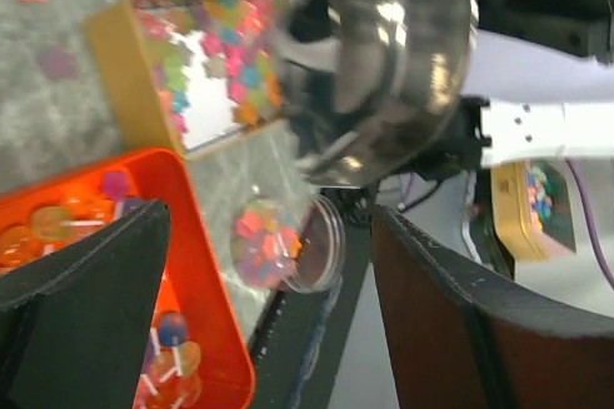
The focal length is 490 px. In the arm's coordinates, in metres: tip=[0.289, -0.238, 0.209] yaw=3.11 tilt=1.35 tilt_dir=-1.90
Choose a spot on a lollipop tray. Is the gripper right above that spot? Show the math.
Lollipop tray: pixel (30, 222)
Going straight down, the gripper lands at: (1, 254)
Offset right in the picture: about 0.012 m
Offset up in the picture: about 0.019 m
Picture right, in the arm's axes = (cos(yaw), sin(yaw)) = (cos(3.11), sin(3.11)) = (-1.000, 0.032)
Picture up, in the arm's axes = (-sin(yaw), cos(yaw)) = (-0.032, -1.000)
Move = offset right * picture right + offset up * picture up = 0.012 * (-1.000, 0.032) + 0.019 * (-0.032, -1.000) = (-0.013, -0.019) m
Target = tip + move = (0.289, -0.238) + (-0.013, -0.019) = (0.276, -0.257) m
Length of the move = sqrt((-0.013)^2 + (-0.019)^2) = 0.023 m
Lined up (within 0.02 m)? 0.023 >= 0.02, so no
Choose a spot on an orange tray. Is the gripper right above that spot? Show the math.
Orange tray: pixel (191, 289)
Going straight down, the gripper lands at: (1, 254)
Offset right in the picture: about 0.122 m
Offset up in the picture: about -0.012 m
Picture right, in the arm's axes = (cos(yaw), sin(yaw)) = (cos(3.11), sin(3.11)) = (-1.000, 0.032)
Picture up, in the arm's axes = (-sin(yaw), cos(yaw)) = (-0.032, -1.000)
Move = offset right * picture right + offset up * picture up = 0.122 * (-1.000, 0.032) + (-0.012) * (-0.032, -1.000) = (-0.122, 0.016) m
Target = tip + move = (0.289, -0.238) + (-0.122, 0.016) = (0.167, -0.222) m
Length of the move = sqrt((-0.122)^2 + 0.016^2) = 0.123 m
Lined up (within 0.02 m)? 0.123 >= 0.02, so no
